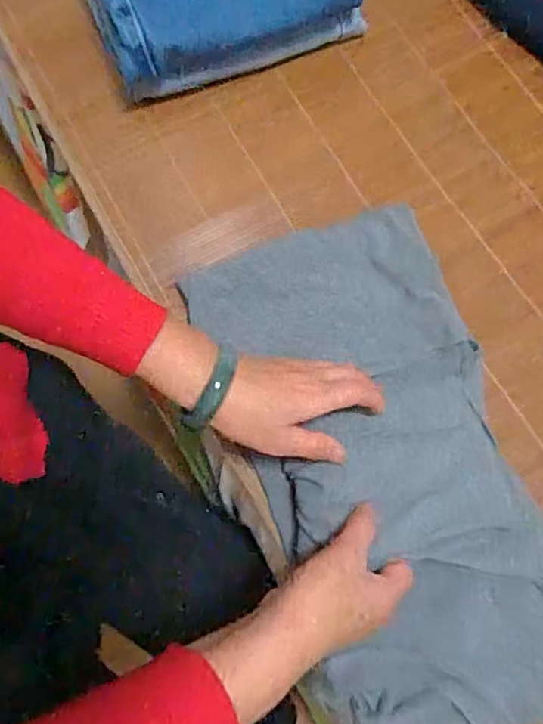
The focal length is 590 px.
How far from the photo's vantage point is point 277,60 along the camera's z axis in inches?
22.97

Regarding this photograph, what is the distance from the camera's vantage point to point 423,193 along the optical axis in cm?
57.5

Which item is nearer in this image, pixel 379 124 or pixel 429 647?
pixel 429 647

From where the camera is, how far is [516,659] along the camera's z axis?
1.557ft

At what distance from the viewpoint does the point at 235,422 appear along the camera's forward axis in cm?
42.4

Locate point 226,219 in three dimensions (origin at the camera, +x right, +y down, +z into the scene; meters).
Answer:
(-0.045, -0.142, 0.556)

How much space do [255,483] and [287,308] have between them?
0.15 m

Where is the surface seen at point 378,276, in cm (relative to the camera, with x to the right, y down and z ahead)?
(9.2, -8.1, 52.4)

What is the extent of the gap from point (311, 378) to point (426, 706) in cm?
24.3

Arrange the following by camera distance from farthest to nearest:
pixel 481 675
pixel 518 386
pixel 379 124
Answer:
pixel 379 124 → pixel 518 386 → pixel 481 675

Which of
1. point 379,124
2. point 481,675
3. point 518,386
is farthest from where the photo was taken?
point 379,124

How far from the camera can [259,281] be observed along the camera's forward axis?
1.734 feet

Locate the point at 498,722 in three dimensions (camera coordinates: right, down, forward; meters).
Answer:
(0.156, 0.244, 0.462)

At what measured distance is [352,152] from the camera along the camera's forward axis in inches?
22.79

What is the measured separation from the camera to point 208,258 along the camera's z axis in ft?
1.76

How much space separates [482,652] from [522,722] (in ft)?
0.15

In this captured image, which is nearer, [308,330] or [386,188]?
[308,330]

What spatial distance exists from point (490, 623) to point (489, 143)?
0.43 meters

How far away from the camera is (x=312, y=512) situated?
47.3cm

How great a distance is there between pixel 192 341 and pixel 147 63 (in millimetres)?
289

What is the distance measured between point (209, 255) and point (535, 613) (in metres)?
0.38

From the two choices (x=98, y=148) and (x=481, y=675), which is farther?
(x=98, y=148)

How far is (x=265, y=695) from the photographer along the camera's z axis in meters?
0.37
